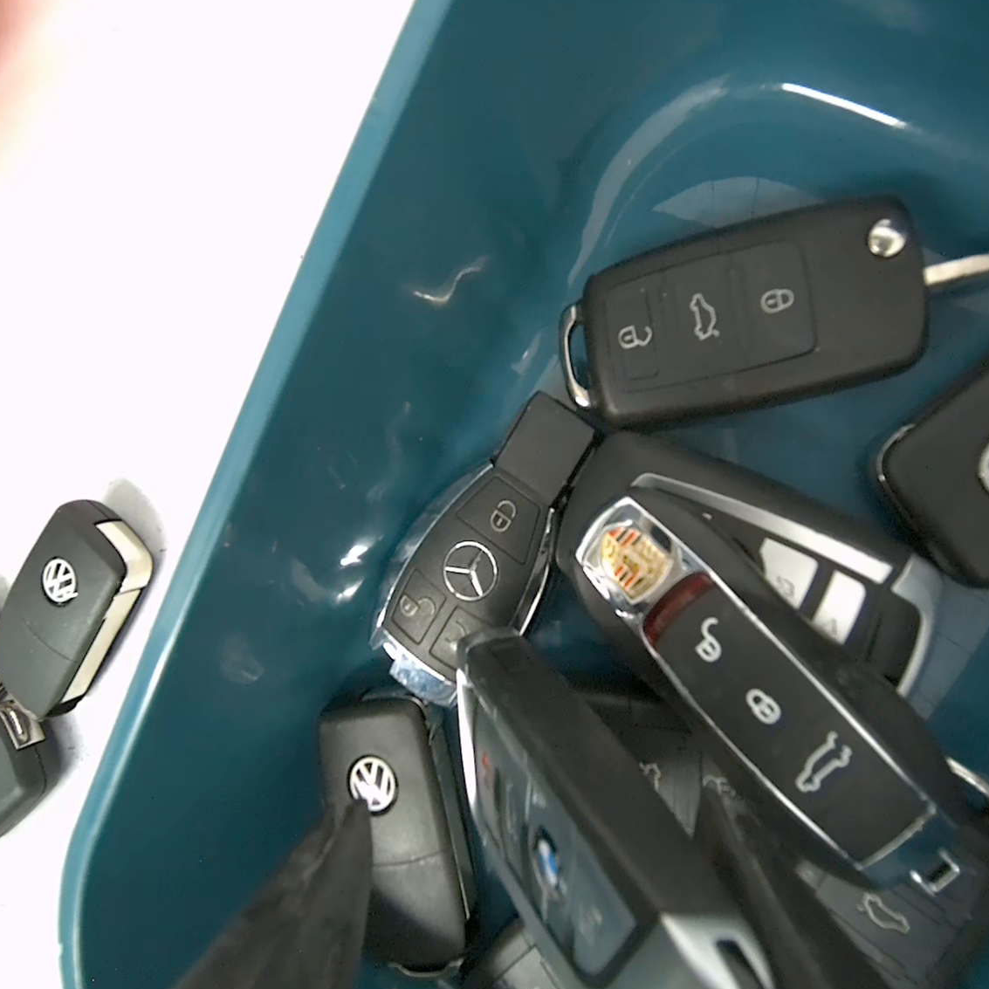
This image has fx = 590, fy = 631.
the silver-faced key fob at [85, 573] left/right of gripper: Left
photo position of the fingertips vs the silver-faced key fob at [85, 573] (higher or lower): Lower
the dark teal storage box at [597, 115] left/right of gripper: Right
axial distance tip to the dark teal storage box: 3.3 inches
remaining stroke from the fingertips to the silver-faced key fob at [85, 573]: 3.2 inches
